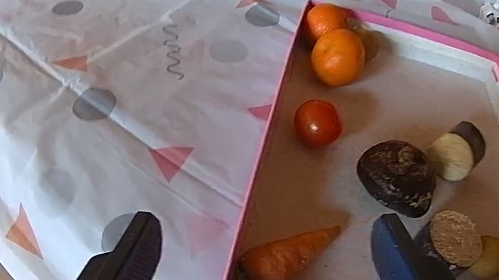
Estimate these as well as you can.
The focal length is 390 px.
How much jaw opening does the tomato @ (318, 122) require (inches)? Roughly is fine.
Close to 1 in.
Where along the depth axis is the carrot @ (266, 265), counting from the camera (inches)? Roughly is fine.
Around 6 in.
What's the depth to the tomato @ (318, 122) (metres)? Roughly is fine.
It's about 0.22 m away.
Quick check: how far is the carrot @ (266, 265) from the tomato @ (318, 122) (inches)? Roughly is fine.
Approximately 4 in.
